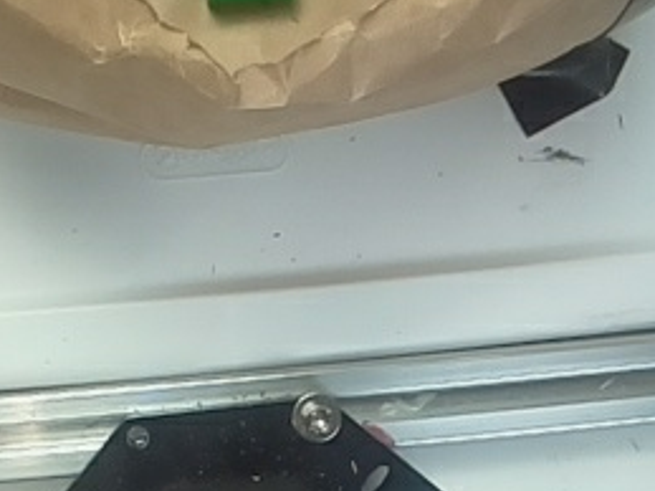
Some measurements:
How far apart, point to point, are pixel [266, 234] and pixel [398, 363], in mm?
Roughly 62 mm in a straight line.
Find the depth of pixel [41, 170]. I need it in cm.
The depth is 27.4 cm.
